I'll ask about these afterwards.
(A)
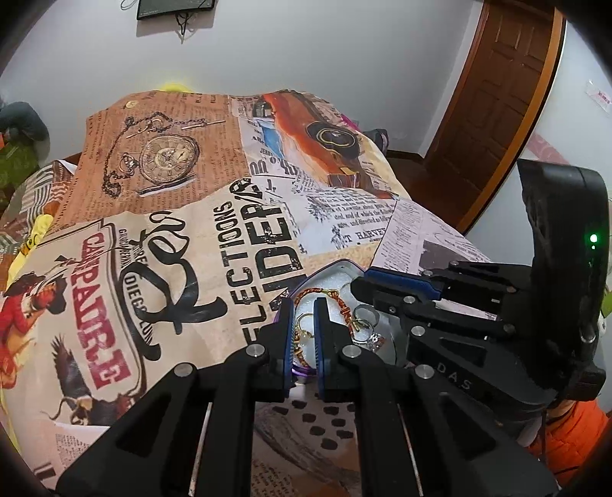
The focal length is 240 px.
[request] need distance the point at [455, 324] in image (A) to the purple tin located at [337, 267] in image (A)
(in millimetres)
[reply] 109 mm
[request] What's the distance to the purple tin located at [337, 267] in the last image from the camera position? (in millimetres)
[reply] 190 mm
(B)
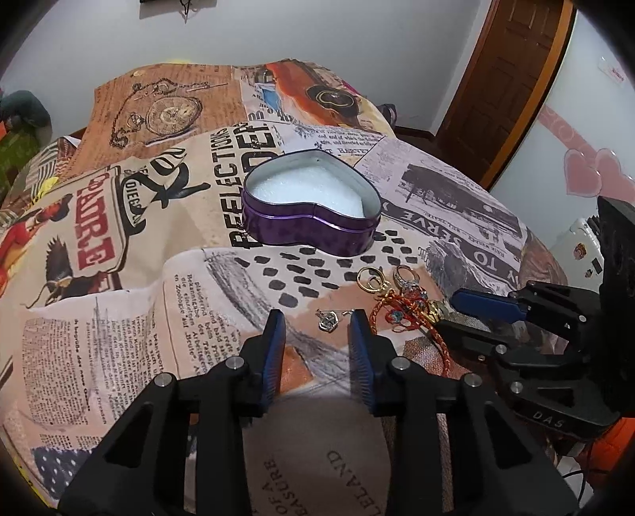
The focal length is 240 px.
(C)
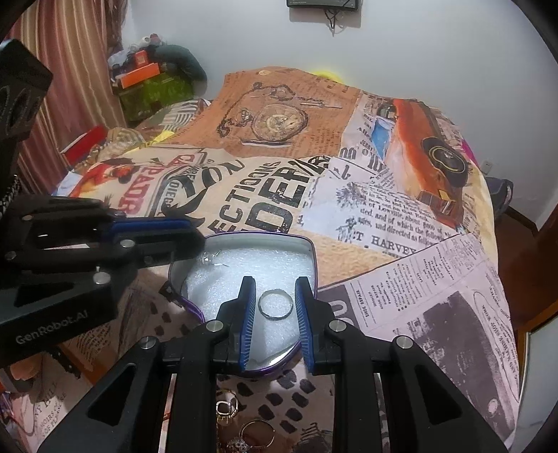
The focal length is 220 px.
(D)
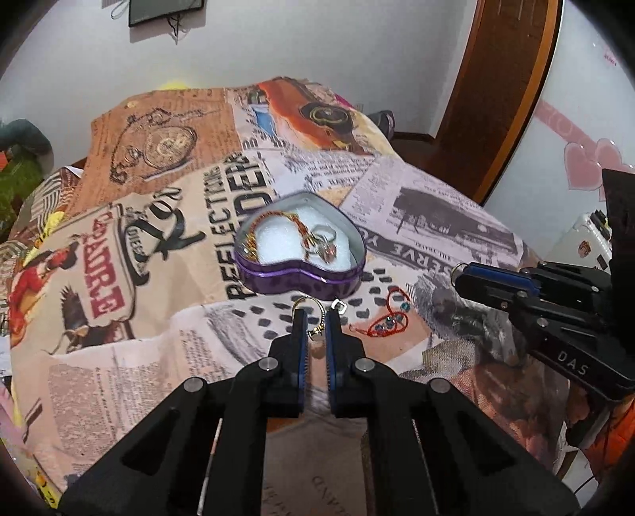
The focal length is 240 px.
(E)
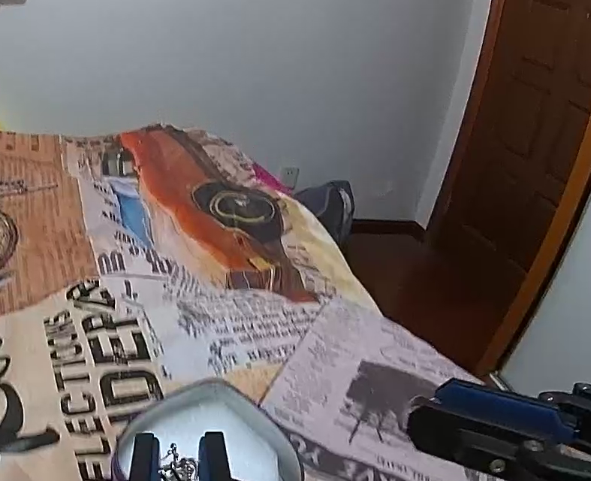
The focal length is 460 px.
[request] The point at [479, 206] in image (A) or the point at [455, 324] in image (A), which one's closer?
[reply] the point at [455, 324] in image (A)
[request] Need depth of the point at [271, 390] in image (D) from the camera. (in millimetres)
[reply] 70 mm
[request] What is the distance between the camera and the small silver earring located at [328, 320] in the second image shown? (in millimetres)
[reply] 134 mm
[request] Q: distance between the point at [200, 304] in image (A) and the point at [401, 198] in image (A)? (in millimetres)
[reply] 327 mm
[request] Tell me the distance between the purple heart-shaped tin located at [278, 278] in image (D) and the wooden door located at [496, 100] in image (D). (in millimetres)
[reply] 2008 mm
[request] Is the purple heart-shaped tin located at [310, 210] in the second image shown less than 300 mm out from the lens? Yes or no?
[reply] yes
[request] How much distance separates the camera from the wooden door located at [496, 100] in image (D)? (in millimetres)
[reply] 1133 mm
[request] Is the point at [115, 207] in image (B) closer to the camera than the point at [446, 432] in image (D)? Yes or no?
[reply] no
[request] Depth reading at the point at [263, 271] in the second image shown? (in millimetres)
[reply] 150 mm
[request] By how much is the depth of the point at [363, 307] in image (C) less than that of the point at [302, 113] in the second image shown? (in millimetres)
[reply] 361 mm
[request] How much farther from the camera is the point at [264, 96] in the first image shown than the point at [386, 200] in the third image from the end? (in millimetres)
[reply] 419 mm
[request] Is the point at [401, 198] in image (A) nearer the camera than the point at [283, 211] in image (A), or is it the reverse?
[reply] the point at [283, 211] in image (A)
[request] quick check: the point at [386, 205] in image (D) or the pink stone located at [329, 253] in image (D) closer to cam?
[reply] the pink stone located at [329, 253] in image (D)
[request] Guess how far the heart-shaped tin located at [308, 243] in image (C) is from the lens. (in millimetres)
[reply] 151 mm
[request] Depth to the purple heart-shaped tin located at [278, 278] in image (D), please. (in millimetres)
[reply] 172 mm
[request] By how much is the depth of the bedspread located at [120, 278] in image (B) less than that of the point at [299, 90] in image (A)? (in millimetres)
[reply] 1068 mm
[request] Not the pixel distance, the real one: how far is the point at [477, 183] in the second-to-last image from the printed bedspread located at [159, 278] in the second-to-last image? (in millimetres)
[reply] 2087 mm
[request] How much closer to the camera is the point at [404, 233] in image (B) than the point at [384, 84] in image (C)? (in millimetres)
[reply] 781 mm
